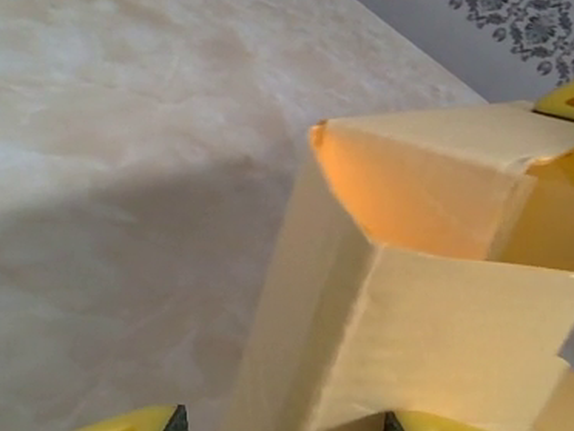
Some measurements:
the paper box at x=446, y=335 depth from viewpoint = 3.4 inches
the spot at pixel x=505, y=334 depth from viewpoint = 3.5 inches
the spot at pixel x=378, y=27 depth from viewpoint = 23.3 inches
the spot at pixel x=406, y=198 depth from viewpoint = 4.3 inches
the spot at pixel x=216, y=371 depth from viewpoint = 7.5 inches
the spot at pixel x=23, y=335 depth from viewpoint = 6.5 inches
